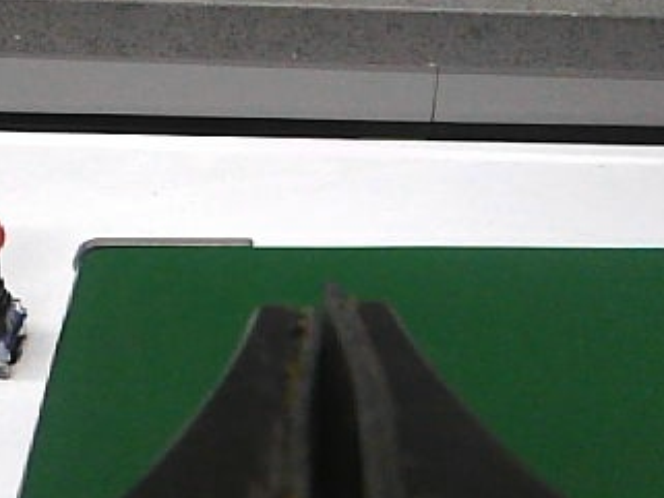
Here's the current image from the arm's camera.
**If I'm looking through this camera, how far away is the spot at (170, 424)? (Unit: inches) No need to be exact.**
15 in.

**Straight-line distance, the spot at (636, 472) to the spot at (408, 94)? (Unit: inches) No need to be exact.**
12 in.

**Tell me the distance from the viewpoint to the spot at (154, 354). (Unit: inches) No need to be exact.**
16 in.

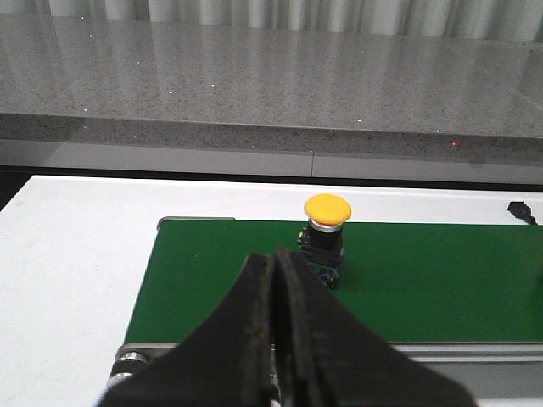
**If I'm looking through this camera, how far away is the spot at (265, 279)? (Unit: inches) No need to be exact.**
4 in.

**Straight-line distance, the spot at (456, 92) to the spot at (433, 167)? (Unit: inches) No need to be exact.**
7 in.

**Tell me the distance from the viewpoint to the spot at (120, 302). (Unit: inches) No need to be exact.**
17 in.

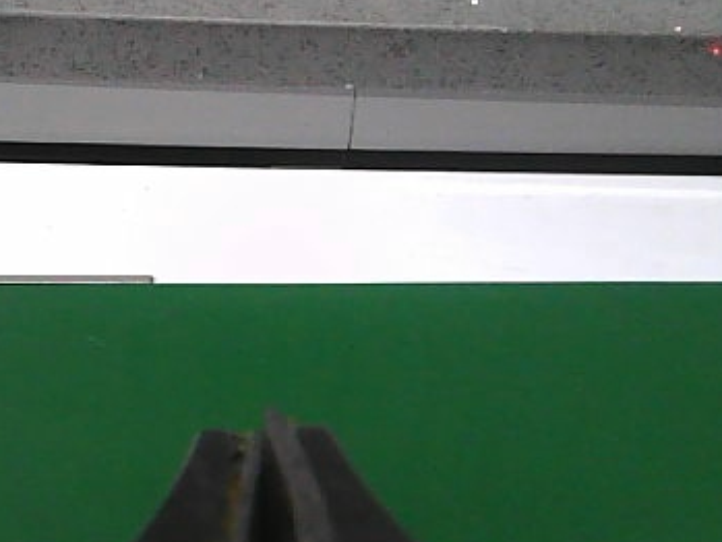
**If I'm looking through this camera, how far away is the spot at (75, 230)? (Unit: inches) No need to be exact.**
21 in.

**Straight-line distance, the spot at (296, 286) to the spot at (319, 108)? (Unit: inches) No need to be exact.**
8 in.

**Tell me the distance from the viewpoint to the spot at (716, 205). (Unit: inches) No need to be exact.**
24 in.

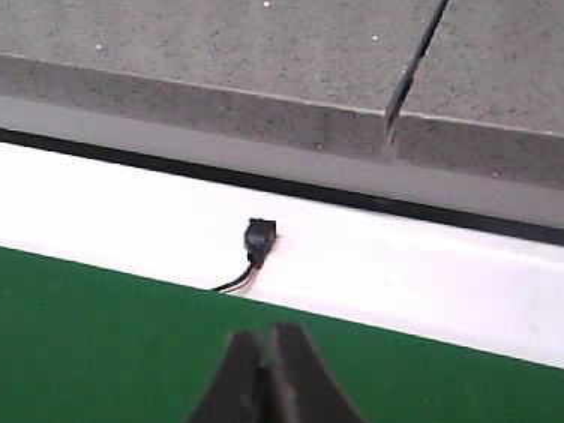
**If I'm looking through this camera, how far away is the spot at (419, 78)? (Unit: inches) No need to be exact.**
21 in.

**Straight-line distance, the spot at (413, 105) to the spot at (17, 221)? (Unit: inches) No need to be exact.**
12 in.

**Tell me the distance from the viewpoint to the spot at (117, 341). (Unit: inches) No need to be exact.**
15 in.

